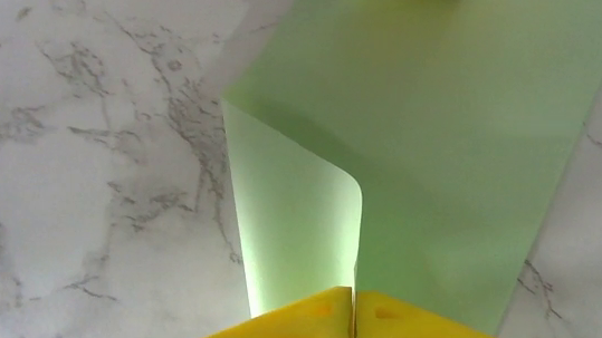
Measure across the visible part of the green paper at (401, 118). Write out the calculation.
Actual size ≈ 10.3 cm
Edges: (226, 104), (579, 133)
Size in pixels = √((579 - 226)² + (133 - 104)²) = 354 px
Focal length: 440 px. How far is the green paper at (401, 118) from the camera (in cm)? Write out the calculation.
Distance = focal length · actual size / size in pixels = 440 · 10.3 / 354 = 12.8 cm
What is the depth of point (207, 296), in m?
0.119
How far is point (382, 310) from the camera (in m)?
0.080
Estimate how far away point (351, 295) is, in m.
0.086
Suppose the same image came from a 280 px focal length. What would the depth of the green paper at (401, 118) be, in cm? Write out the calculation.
Distance = focal length · actual size / size in pixels = 280 · 10.3 / 354 = 8.1 cm
